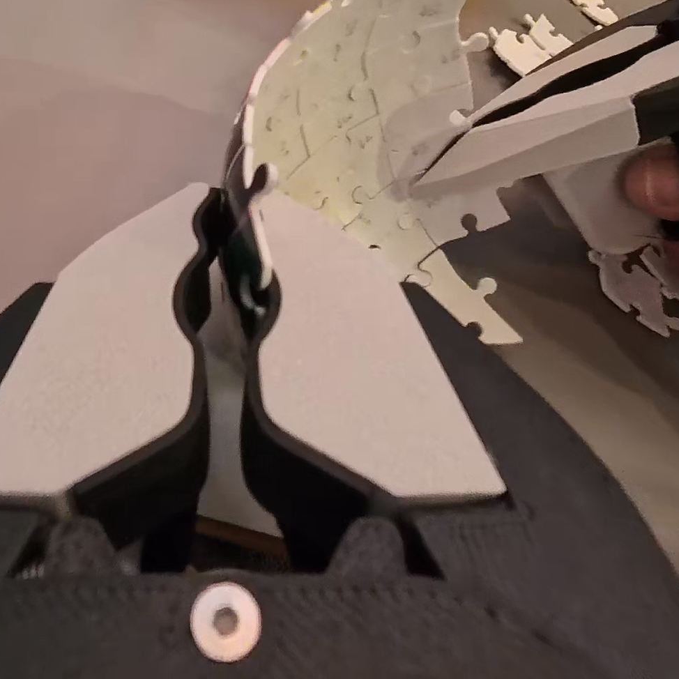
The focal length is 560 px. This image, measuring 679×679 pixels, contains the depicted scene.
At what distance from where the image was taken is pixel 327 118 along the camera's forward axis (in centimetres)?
16.3

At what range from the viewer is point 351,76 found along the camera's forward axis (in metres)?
0.156

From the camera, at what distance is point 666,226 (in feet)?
0.650

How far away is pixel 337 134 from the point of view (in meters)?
0.169

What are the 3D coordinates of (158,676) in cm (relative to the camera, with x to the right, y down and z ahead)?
(-1.5, 2.7, 5.0)

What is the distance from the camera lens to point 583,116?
16.9 cm

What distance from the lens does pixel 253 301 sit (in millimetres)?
102

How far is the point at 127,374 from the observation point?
0.075 metres

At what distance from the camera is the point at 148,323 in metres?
0.083

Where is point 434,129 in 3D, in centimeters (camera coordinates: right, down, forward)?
(3.1, -7.1, 18.6)

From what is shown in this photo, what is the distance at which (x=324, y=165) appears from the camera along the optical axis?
173mm

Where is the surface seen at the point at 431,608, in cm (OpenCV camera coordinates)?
(0.7, 2.3, 5.8)
